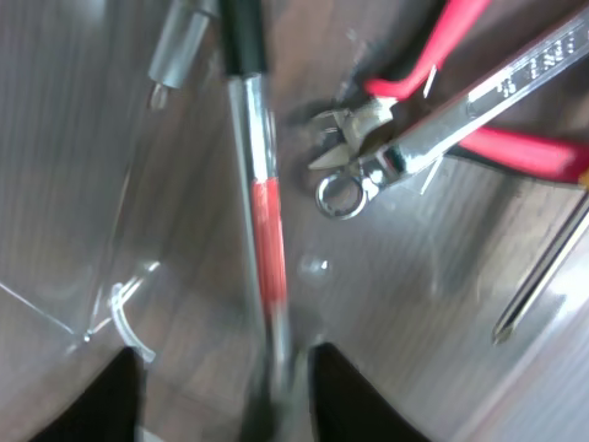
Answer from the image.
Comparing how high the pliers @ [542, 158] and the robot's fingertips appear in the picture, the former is higher.
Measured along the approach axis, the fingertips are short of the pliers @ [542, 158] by 1.4 in.
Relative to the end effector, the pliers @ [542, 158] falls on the right.
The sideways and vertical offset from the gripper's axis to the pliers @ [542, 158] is 3.3 in to the right and 1.5 in up.
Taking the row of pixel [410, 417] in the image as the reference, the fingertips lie above it.
